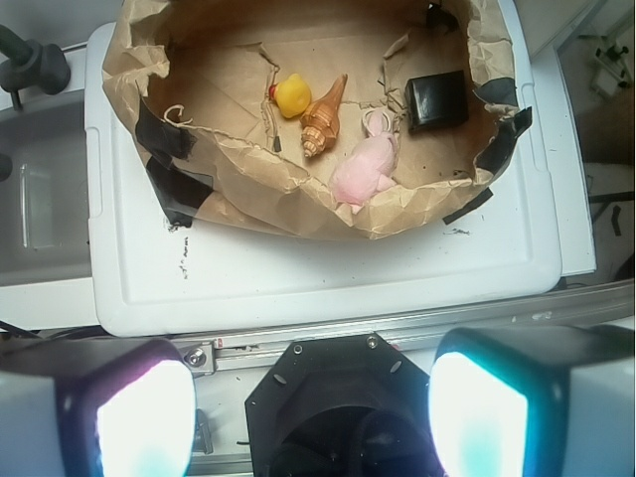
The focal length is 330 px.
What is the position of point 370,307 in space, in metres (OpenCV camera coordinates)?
(0.060, 0.057, 0.291)

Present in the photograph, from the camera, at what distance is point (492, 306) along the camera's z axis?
0.945ft

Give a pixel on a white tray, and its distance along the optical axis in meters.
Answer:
(298,268), 0.295 meters

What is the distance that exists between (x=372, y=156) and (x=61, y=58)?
1.105 feet

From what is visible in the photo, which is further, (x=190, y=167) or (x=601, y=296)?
(x=601, y=296)

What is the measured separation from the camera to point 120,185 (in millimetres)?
302

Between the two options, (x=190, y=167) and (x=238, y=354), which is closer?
(x=190, y=167)

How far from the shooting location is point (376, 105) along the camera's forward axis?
0.293 m

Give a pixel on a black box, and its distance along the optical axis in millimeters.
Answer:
(438, 99), 265 millimeters

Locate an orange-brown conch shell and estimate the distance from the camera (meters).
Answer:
(324, 117), 0.275 meters

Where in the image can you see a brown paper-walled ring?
(248,189)

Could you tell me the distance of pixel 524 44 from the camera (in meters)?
0.296

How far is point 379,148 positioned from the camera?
0.260m

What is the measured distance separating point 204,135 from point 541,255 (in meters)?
0.303

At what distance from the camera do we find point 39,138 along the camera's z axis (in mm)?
326

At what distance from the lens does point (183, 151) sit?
18.5cm

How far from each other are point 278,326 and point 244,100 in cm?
20.8

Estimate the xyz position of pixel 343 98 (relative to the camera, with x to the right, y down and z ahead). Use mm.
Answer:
(38, -132, 297)

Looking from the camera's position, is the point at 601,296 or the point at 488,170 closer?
the point at 488,170

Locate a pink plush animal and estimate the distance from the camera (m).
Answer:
[364, 169], 0.255 m

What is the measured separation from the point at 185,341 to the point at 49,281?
0.159 m

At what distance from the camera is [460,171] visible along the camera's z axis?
0.283m

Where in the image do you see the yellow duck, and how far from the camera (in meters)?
(292, 95), 0.277 meters
